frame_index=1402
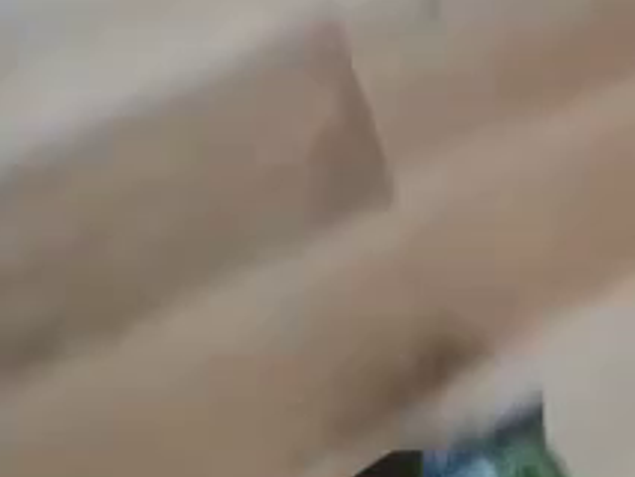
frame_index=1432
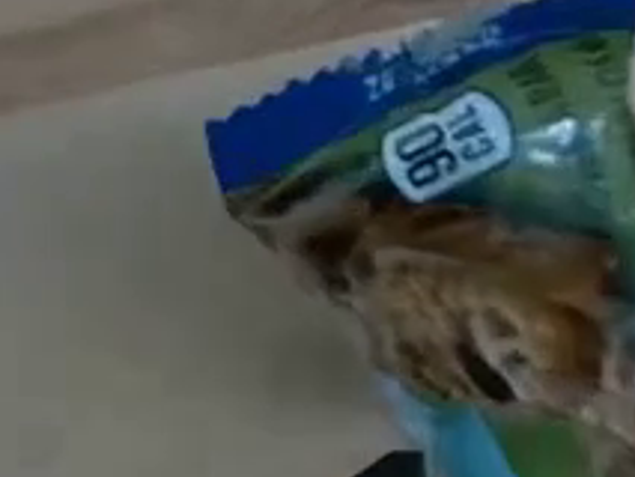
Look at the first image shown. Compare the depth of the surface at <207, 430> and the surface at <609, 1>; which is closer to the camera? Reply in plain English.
The nearer one is the surface at <207, 430>.

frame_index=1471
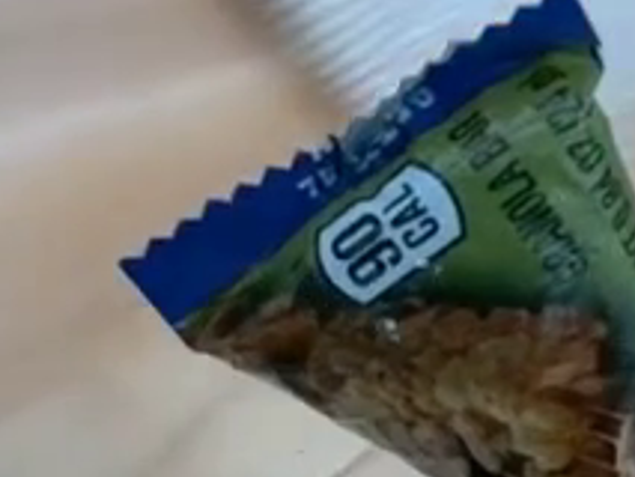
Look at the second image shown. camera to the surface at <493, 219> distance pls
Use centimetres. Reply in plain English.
That's 9.1 cm.

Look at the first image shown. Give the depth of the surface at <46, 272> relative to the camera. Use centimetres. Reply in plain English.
The depth is 18.0 cm.

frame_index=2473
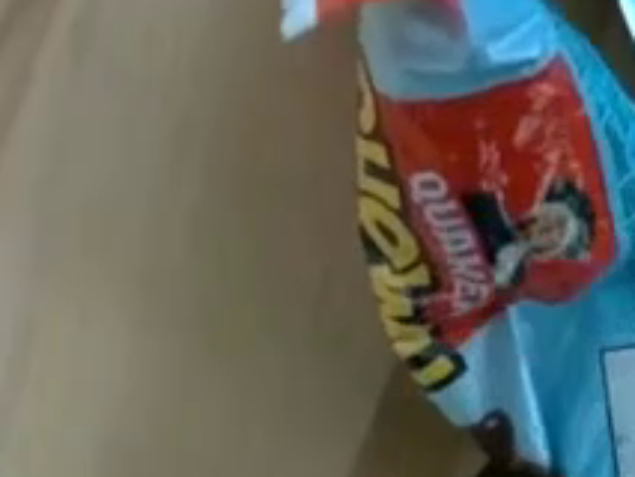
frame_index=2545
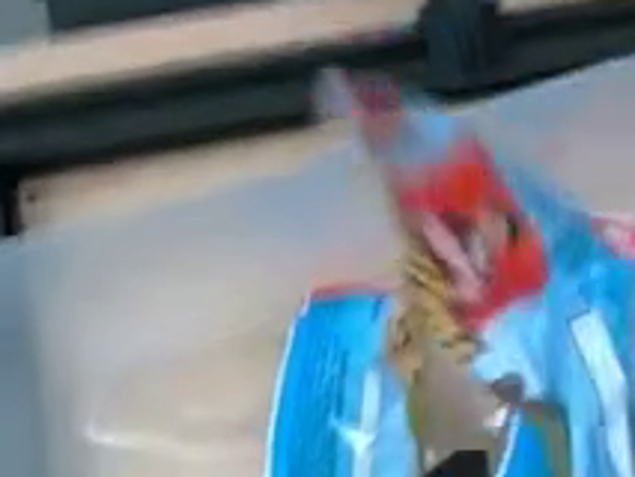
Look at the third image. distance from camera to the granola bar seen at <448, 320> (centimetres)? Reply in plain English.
Approximately 8.4 cm.

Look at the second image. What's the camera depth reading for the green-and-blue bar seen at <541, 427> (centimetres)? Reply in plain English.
Roughly 10.1 cm.

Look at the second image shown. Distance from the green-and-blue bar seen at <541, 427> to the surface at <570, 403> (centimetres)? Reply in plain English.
Just about 0.8 cm.

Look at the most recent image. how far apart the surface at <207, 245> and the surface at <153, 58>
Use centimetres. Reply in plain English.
approx 6.7 cm

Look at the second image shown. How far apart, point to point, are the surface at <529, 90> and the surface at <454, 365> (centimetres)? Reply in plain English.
I'd say 2.8 cm.

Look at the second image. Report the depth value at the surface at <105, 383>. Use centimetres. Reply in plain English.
About 11.2 cm from the camera.

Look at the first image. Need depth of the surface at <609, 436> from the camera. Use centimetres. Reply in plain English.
Close to 24.0 cm.

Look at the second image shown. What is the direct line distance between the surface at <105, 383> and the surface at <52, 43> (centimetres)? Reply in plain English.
Looks like 3.6 cm.

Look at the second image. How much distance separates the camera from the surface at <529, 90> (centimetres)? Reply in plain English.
Roughly 8.9 cm from the viewpoint.

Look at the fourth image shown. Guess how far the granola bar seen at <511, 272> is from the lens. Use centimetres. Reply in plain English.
Estimated at 9.0 cm.

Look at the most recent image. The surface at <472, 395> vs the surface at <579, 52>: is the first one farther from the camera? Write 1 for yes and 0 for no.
0

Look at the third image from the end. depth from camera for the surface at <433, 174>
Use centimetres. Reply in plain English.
It's 8.5 cm away.

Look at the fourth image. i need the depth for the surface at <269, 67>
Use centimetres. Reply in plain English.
Around 10.2 cm.

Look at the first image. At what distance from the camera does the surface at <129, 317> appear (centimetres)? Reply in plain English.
I'd say 18.6 cm.

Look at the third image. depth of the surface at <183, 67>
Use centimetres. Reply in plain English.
I'd estimate 20.2 cm.

